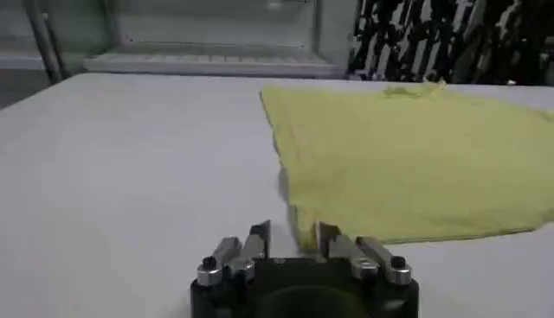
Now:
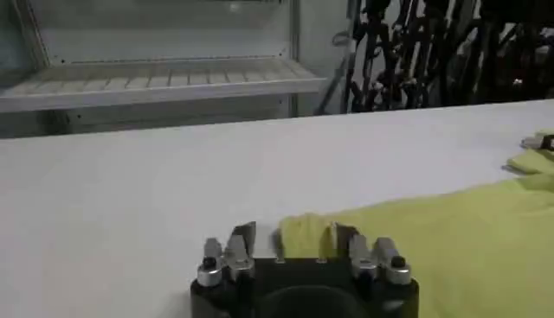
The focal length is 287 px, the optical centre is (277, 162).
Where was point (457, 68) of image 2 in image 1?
[462, 69]
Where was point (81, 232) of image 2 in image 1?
[170, 106]
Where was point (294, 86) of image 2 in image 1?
[309, 70]
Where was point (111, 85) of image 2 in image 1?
[168, 58]
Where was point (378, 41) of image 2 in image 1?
[385, 38]
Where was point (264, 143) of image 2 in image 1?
[269, 87]
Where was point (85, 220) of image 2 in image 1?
[171, 103]
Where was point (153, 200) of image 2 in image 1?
[203, 100]
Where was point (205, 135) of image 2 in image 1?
[234, 81]
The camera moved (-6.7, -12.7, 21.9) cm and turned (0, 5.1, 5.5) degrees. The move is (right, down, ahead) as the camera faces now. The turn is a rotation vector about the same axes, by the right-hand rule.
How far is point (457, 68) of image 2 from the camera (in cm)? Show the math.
In image 1: (462, 69)
Lens distortion: small
With the camera's turn undone = (462, 69) rotated by (0, -5.1, -5.5) degrees = (419, 58)
Parallax in x = 419 - 457 = -38 px
Pixels from centre = 419 - 277 = 142 px
Depth = (focal length × move right - pixels from centre × move ahead) / parallax = (287 × (-6.7) - 142 × 21.9) / (-38) = (-1922.9 - 3109.8) / (-38) = -5032.7 / (-38) = 132.4 cm
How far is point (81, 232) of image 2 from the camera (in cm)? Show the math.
In image 1: (170, 106)
Lens distortion: small
With the camera's turn undone = (170, 106) rotated by (0, -5.1, -5.5) degrees = (135, 116)
Parallax in y = 116 - 232 = -116 px
Pixels from centre = 116 - 162 = -46 px
Depth = (focal length × move down - pixels from centre × move ahead) / parallax = (287 × (-12.7) - (-46) × 21.9) / (-116) = (-3644.9 - (-1007.4)) / (-116) = -2637.5 / (-116) = 22.7 cm
